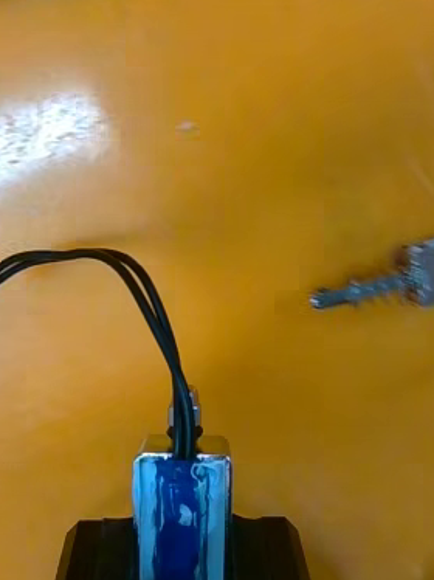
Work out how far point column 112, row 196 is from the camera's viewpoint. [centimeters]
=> About 15 centimeters
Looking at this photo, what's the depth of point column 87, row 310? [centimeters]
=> About 15 centimeters
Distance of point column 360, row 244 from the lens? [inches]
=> About 6 inches
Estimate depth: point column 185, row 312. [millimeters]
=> About 151 millimeters
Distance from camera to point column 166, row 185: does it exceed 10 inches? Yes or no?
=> No
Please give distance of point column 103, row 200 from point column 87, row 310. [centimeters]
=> About 3 centimeters
